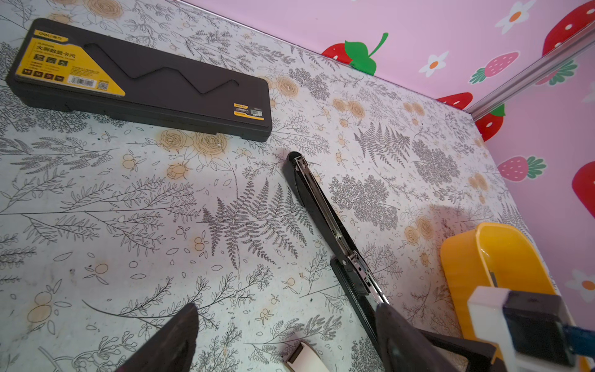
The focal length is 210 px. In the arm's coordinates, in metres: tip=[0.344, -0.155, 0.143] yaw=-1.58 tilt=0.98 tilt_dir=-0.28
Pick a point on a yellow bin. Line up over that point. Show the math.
Yellow bin: pixel (466, 257)
Spot straight below the gripper: (236, 310)
Offset right in the picture: about 0.315 m
Offset up in the picture: about 0.059 m
Picture right, in the arm's axes = (cos(yaw), sin(yaw)) = (cos(-1.58), sin(-1.58)) = (-0.009, -1.000)
Picture up, in the arm's axes = (-sin(yaw), cos(yaw)) = (1.000, -0.009)
Move = offset right * picture right + offset up * picture up = 0.315 * (-0.009, -1.000) + 0.059 * (1.000, -0.009) = (0.056, -0.316) m
New position = tip + move = (0.344, -0.155) + (0.056, -0.316) = (0.400, -0.471) m
Length of the move = sqrt(0.056^2 + (-0.316)^2) = 0.321 m
Lined up before moving (within 0.02 m)? 0.321 >= 0.02, so no
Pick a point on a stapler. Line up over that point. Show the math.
Stapler: pixel (321, 209)
Spot straight below the gripper: (236, 310)
Offset right in the picture: about 0.089 m
Offset up in the picture: about 0.103 m
Picture right, in the arm's axes = (cos(yaw), sin(yaw)) = (cos(-1.58), sin(-1.58)) = (-0.009, -1.000)
Picture up, in the arm's axes = (-sin(yaw), cos(yaw)) = (1.000, -0.009)
Move = offset right * picture right + offset up * picture up = 0.089 * (-0.009, -1.000) + 0.103 * (1.000, -0.009) = (0.102, -0.090) m
New position = tip + move = (0.344, -0.155) + (0.102, -0.090) = (0.446, -0.245) m
Length of the move = sqrt(0.102^2 + (-0.090)^2) = 0.136 m
Lined up before moving (within 0.02 m)? 0.136 >= 0.02, so no
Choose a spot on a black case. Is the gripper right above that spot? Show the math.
Black case: pixel (138, 81)
Spot straight below the gripper: (236, 310)
Offset right in the picture: about -0.134 m
Offset up in the picture: about 0.212 m
Picture right, in the arm's axes = (cos(yaw), sin(yaw)) = (cos(-1.58), sin(-1.58)) = (-0.009, -1.000)
Picture up, in the arm's axes = (-sin(yaw), cos(yaw)) = (1.000, -0.009)
Move = offset right * picture right + offset up * picture up = -0.134 * (-0.009, -1.000) + 0.212 * (1.000, -0.009) = (0.213, 0.132) m
New position = tip + move = (0.344, -0.155) + (0.213, 0.132) = (0.557, -0.023) m
Length of the move = sqrt(0.213^2 + 0.132^2) = 0.251 m
Lined up (within 0.02 m)? 0.251 >= 0.02, so no
